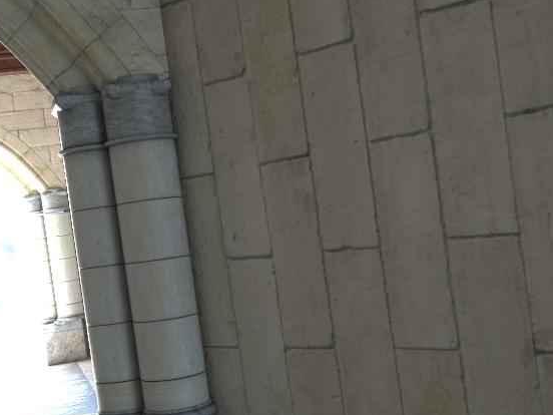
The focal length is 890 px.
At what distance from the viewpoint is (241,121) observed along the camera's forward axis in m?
3.30

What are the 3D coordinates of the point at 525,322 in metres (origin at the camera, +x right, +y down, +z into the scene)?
(0.72, 0.33, 2.56)

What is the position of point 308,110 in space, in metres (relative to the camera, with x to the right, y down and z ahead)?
(0.11, -0.33, 3.08)

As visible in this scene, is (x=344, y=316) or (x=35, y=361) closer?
(x=344, y=316)

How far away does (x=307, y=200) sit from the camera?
3111 millimetres

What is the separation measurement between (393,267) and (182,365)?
991mm

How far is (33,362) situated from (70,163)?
6288 millimetres

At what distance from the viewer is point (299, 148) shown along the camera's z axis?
3119 millimetres

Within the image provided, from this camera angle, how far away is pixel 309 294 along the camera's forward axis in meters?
3.14

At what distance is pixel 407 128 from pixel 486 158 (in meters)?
0.29

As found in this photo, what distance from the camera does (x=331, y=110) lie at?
300 centimetres

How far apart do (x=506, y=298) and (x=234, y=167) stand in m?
1.19

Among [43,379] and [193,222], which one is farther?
[43,379]

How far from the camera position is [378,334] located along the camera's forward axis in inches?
116

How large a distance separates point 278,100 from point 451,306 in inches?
38.1

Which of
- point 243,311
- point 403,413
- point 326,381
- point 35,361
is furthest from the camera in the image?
point 35,361

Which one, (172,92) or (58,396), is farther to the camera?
(58,396)

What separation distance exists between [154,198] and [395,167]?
3.35 feet

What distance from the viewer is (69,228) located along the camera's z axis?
901cm

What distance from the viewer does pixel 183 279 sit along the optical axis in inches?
135

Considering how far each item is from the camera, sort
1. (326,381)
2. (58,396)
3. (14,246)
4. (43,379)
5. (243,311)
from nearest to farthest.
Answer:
(326,381)
(243,311)
(58,396)
(43,379)
(14,246)

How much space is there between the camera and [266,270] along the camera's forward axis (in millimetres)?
3277

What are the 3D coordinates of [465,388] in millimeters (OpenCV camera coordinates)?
(582, 558, 2719)
